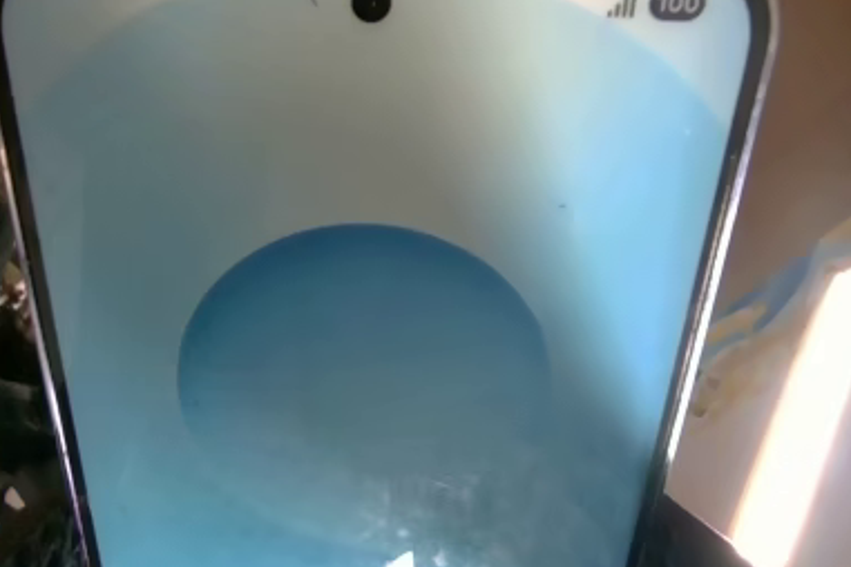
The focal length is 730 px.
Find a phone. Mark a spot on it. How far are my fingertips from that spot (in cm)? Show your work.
Where the fingertips would meet: at (353, 524), depth ~ 9.5 cm
Phone: at (376, 146), depth ~ 7.0 cm
Forward = object depth - fingertip depth = 7.0 - 9.5 = -2.5 cm
Right of the fingertips ~ 0.2 cm
Down from the fingertips ~ -4.6 cm
Total distance = sqrt(forward**2 + right**2 + down**2) = sqrt((-2.5)**2 + 0.2**2 + (-4.6)**2) = 5.2 cm
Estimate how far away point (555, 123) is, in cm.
7.0
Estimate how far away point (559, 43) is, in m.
0.067
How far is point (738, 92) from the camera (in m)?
0.069
